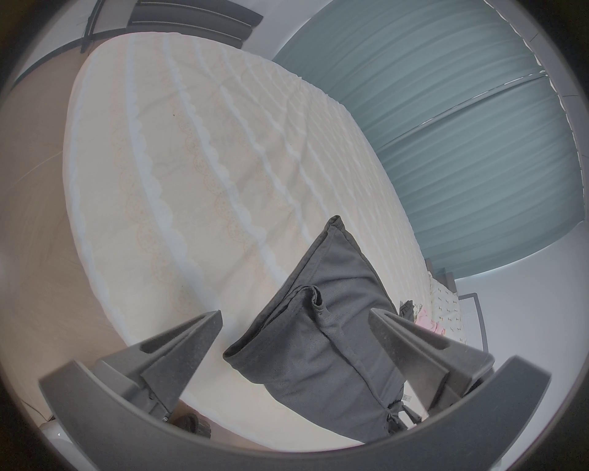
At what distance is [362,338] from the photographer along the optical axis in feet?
0.821

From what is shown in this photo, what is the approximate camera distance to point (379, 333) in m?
0.076

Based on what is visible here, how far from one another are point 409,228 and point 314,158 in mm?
1006

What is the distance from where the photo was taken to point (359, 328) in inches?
9.90

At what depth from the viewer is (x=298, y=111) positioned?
36.3 cm

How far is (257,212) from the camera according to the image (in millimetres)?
183

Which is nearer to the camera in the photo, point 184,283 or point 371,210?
point 184,283

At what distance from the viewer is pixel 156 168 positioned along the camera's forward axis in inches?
4.52

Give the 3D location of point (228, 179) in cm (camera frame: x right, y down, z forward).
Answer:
(-7.4, -6.4, 16.8)

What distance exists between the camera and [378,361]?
0.268 metres

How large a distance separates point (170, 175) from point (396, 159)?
1689 millimetres

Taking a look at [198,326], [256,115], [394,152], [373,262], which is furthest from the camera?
[394,152]

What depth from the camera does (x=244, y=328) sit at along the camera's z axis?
13.1cm

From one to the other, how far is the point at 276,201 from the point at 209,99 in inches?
7.68

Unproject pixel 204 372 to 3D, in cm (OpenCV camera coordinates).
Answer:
(-7.3, 11.2, 9.5)

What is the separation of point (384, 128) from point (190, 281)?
1725 mm

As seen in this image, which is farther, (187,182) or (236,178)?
(236,178)

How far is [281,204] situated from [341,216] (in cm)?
15.5

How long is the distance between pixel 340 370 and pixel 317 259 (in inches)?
6.68

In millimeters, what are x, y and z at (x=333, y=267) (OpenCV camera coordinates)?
(61, 49, 240)

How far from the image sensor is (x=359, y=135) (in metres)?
0.842

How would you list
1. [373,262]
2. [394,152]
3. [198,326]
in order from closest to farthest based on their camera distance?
[198,326] → [373,262] → [394,152]

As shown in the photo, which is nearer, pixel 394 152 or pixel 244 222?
pixel 244 222
